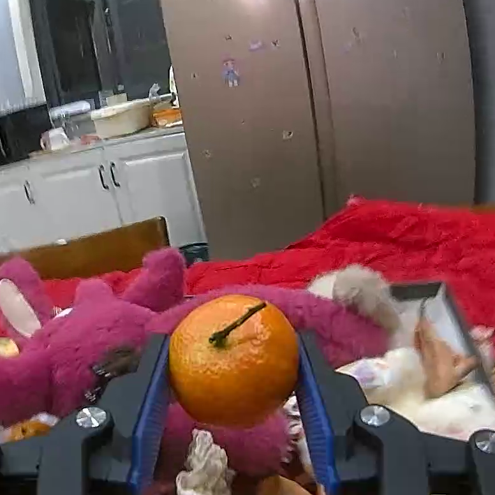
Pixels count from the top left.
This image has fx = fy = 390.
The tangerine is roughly three centimetres across.
